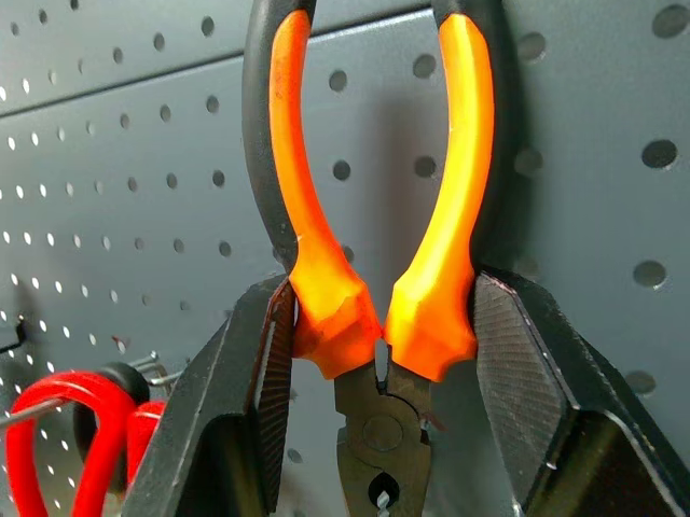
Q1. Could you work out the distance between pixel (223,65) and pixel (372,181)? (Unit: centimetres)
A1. 6.6 cm

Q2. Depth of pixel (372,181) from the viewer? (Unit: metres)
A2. 0.119 m

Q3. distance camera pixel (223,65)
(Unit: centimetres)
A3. 13.8 cm

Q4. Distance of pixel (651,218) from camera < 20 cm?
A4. yes

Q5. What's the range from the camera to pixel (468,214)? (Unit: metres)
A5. 0.085 m

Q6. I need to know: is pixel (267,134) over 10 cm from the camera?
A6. no

